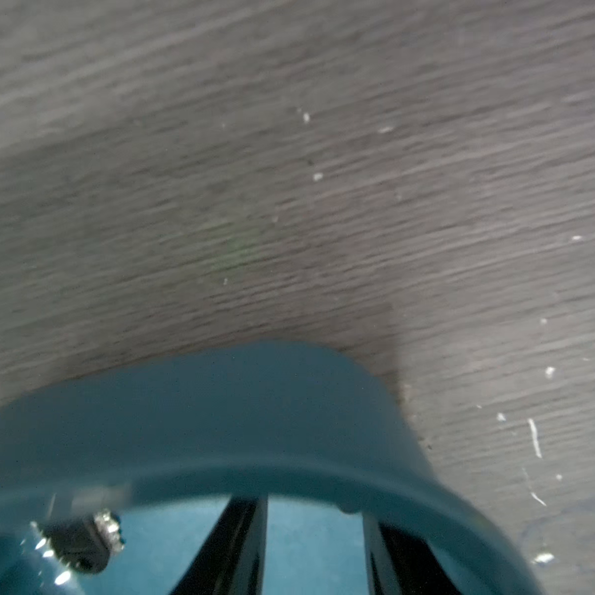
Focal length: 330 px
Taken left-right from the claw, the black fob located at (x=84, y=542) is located 9 centimetres to the left.
